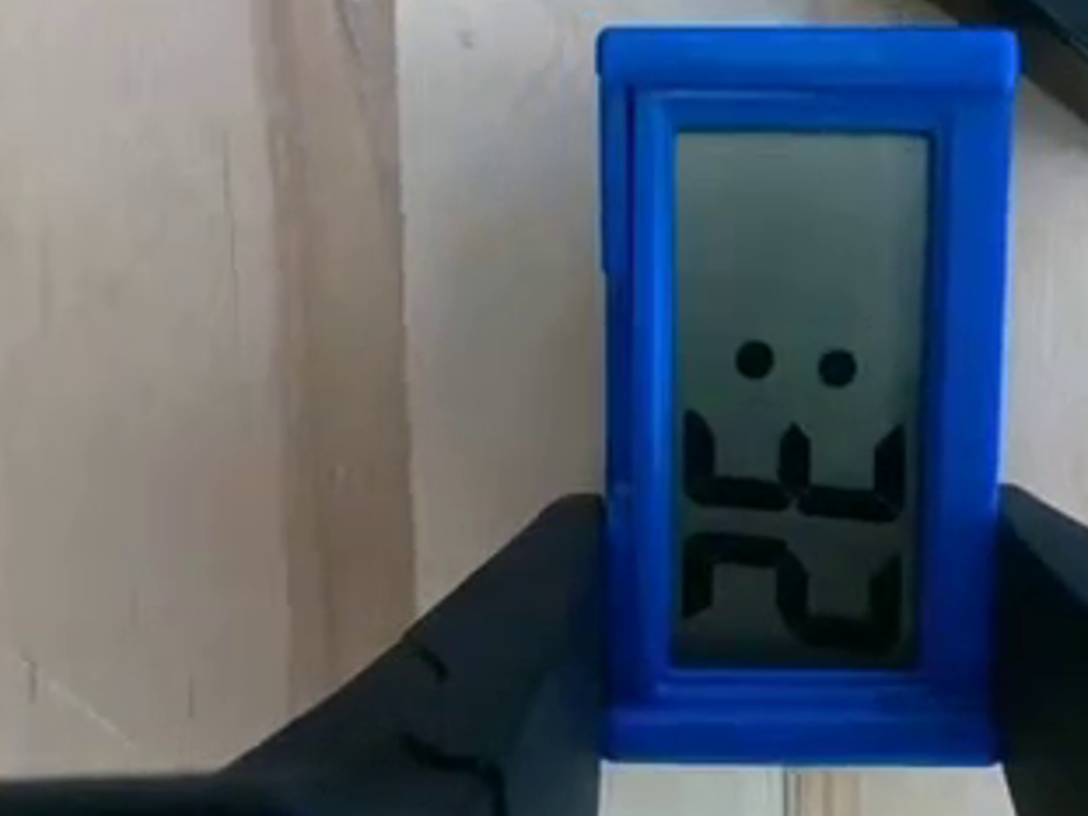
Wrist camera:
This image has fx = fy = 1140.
Operator: Roughly how long would you say the small blue digital clock is in centimetres? Answer in a sentence.
Robot: My estimate is 5.8 centimetres.
Operator: how wide the small blue digital clock is in centimetres? Answer in a sentence.
Robot: I'd say 3.1 centimetres.
Operator: What distance is the small blue digital clock from the camera at in centimetres? Tell me briefly.
Robot: 8.9 centimetres from the camera.
